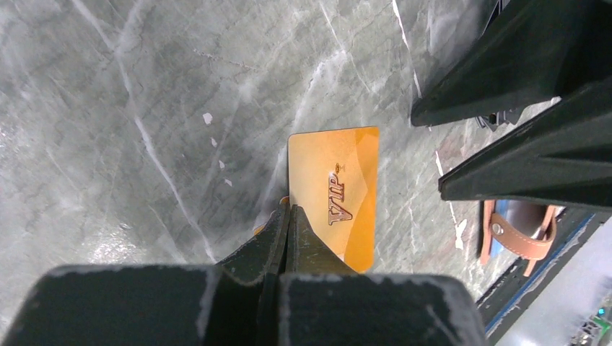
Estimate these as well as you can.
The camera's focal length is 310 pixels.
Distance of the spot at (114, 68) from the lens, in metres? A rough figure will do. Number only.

0.10

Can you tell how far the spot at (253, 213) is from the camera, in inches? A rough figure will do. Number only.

6

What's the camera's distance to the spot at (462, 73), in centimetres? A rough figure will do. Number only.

15

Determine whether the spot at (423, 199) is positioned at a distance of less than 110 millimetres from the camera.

No.

